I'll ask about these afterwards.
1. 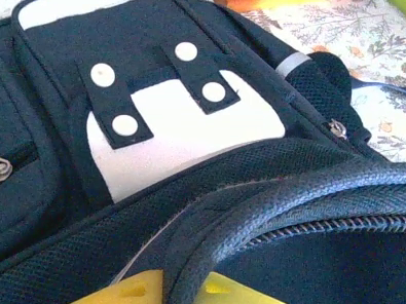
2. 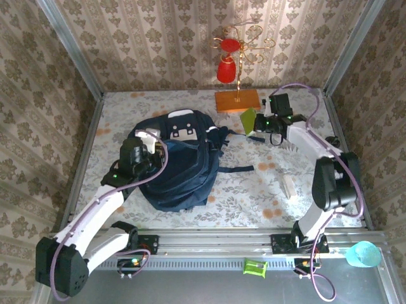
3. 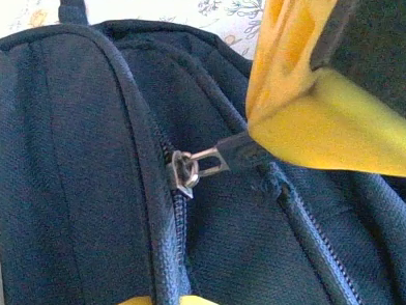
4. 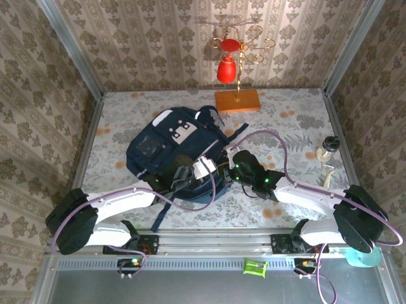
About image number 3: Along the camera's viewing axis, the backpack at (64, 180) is 123 millimeters out.
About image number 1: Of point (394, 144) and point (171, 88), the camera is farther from point (394, 144).
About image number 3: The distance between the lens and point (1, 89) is 141 millimeters.
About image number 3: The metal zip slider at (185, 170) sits 106 millimeters from the camera.
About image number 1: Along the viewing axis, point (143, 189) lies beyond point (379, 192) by 101 millimeters.
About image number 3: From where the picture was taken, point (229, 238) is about 118 millimeters away.
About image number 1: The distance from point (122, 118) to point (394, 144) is 287 millimeters.
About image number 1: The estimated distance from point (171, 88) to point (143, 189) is 79 millimeters.
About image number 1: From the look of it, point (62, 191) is 207 millimeters from the camera.
